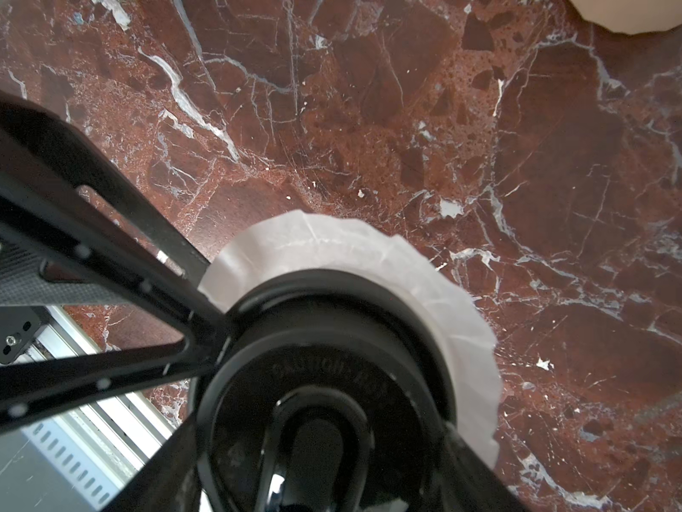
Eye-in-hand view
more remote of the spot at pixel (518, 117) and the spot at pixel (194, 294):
the spot at pixel (518, 117)
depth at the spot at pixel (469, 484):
64 mm
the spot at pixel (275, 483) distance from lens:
72 mm
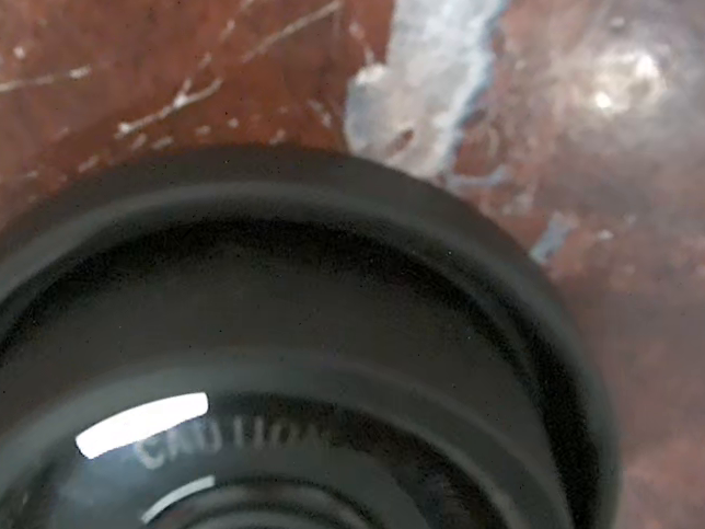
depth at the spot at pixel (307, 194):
78 mm
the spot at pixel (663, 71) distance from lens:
81 mm
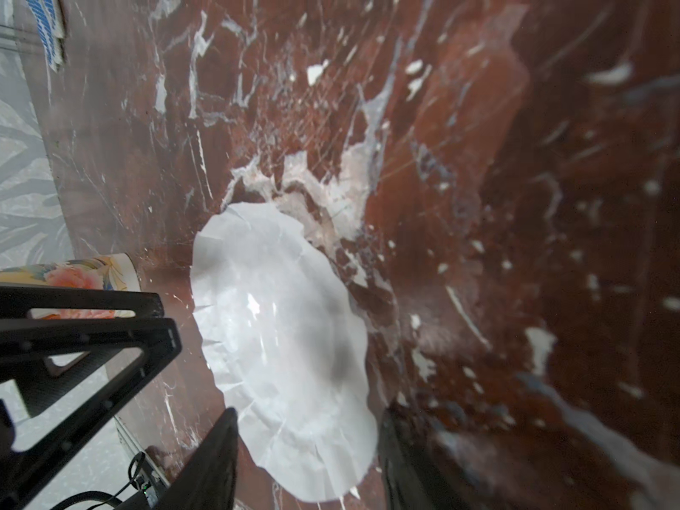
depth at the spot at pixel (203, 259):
148 mm
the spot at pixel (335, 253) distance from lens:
97 mm
